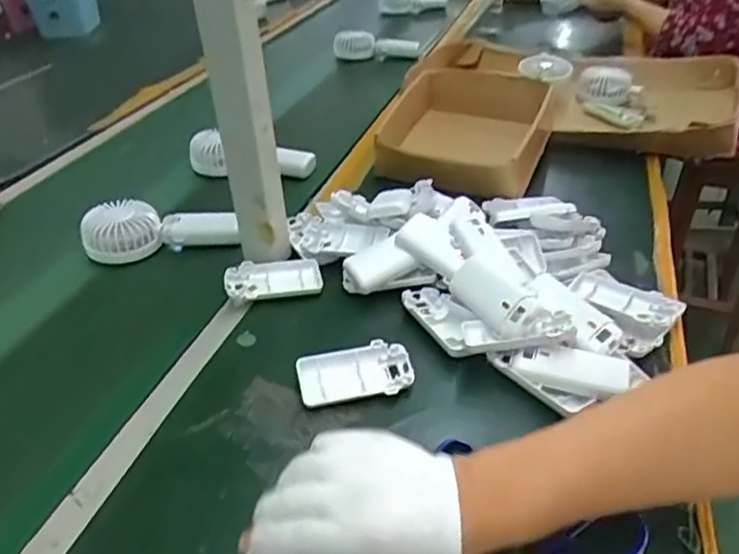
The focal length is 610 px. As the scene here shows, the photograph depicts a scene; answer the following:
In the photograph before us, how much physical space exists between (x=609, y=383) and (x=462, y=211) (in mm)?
240

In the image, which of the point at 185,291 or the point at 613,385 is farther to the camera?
the point at 185,291

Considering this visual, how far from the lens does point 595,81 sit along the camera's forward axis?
1.052 m

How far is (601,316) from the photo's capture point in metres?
0.549

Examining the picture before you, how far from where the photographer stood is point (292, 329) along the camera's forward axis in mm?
627

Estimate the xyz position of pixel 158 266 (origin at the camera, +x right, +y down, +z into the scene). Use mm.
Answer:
(-245, -13, 713)

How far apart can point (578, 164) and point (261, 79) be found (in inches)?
21.33

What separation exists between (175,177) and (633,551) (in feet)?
2.372

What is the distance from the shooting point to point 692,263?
5.550 ft

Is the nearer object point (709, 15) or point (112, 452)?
point (112, 452)

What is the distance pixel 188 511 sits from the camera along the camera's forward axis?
1.394 ft

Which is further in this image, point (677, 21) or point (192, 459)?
point (677, 21)

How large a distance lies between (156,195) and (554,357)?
61.2cm

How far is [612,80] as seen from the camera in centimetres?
104.3

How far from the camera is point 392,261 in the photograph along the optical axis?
23.94 inches

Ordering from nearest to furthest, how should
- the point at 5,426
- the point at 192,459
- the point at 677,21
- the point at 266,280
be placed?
1. the point at 192,459
2. the point at 266,280
3. the point at 5,426
4. the point at 677,21

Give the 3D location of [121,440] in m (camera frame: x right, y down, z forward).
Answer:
(-0.202, 0.133, 0.499)

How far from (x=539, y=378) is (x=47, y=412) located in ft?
1.823

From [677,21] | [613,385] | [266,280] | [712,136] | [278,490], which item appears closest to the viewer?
[278,490]

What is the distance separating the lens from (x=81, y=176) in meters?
0.853

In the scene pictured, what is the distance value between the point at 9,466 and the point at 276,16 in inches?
50.68

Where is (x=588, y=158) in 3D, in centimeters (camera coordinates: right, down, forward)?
(31.7, -17.2, 88.7)

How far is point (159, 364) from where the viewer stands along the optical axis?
735mm
